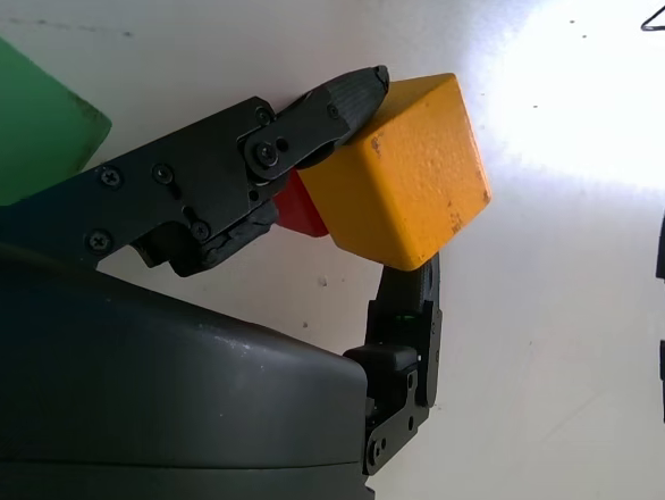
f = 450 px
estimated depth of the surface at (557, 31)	303 millimetres
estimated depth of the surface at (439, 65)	256 millimetres
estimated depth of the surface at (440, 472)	335 millimetres
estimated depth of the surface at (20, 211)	64 millimetres
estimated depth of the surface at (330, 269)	247 millimetres
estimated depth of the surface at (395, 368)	120 millimetres
